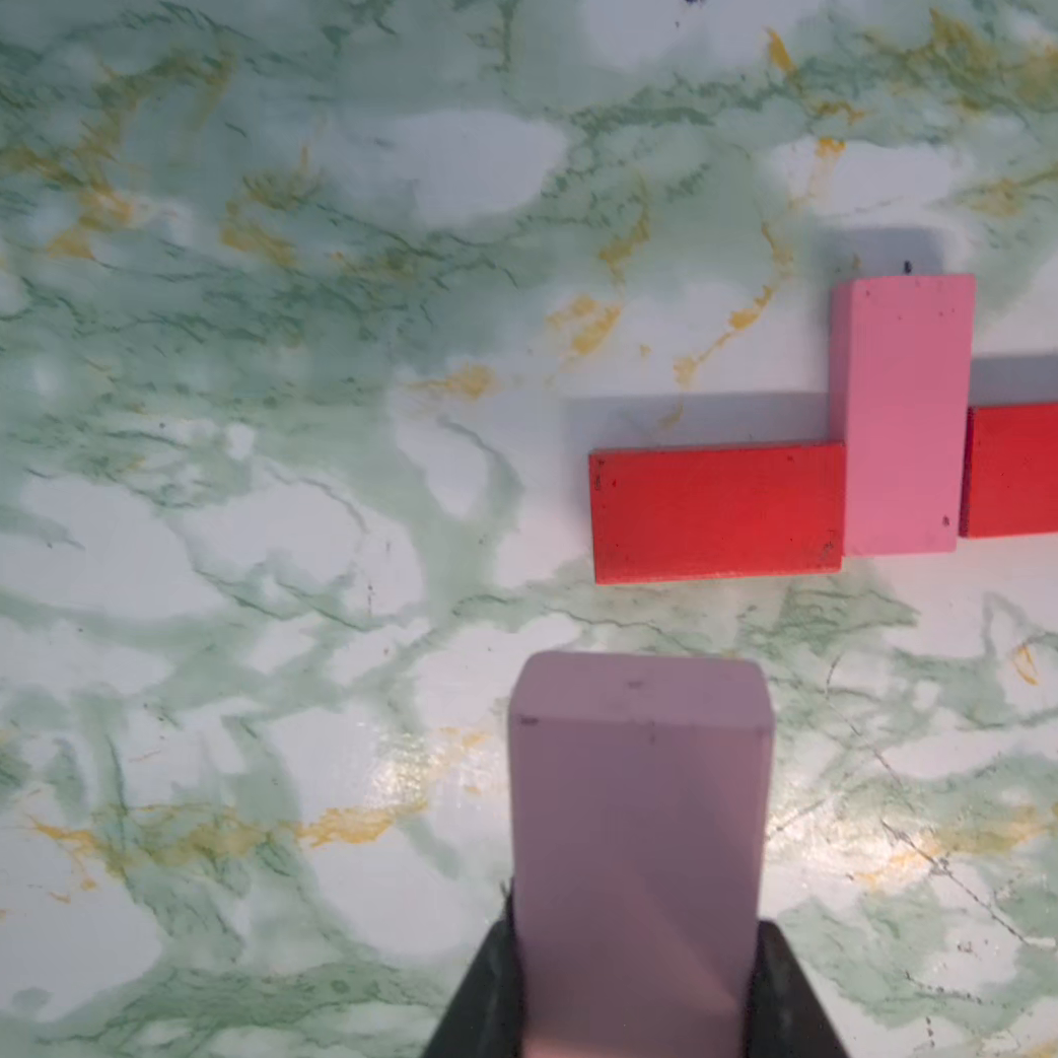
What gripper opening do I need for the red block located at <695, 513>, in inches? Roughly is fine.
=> 1 in
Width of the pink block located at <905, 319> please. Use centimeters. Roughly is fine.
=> 3 cm
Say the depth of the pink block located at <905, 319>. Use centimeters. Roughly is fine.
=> 16 cm
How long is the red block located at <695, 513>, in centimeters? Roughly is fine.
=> 6 cm
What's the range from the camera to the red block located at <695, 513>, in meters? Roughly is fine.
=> 0.17 m
